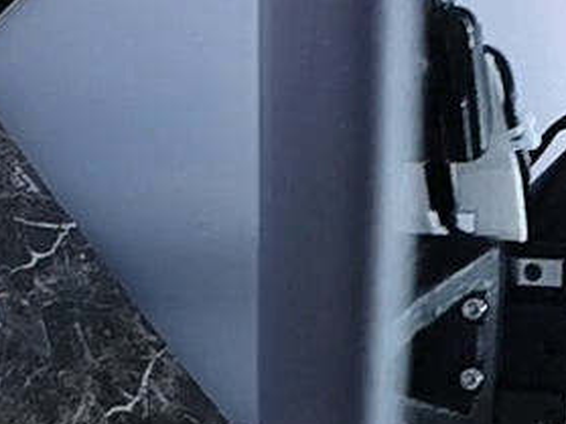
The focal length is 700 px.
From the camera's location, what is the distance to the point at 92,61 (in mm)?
836

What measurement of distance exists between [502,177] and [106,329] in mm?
501

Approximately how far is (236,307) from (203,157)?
0.18 m

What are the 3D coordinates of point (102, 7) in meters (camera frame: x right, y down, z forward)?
(-0.223, -0.260, 0.830)

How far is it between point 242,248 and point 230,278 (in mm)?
39

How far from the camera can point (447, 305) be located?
0.648 feet

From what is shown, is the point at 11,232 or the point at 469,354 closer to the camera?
the point at 469,354

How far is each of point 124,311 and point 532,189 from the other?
20.81 inches

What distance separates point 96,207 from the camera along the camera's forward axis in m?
0.84

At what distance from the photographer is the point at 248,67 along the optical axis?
80.6 cm

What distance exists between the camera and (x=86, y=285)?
2.262ft

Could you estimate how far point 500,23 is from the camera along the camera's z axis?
29.79 inches

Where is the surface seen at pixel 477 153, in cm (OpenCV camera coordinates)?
(6.9, -2.2, 24.1)

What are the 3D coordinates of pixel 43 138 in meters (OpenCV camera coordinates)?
(-0.304, -0.097, 0.852)

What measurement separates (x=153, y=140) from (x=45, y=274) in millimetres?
253

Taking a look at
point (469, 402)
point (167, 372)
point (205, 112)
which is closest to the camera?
point (469, 402)

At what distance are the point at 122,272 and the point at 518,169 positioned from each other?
66.0 cm

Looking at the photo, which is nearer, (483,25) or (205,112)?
(483,25)

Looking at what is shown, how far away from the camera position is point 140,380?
0.65 meters

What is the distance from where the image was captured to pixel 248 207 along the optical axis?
2.672 ft

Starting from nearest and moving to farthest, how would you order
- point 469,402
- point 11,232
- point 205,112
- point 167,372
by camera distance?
point 469,402
point 11,232
point 167,372
point 205,112

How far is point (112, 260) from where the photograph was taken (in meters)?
0.84

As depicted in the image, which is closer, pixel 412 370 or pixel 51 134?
pixel 412 370
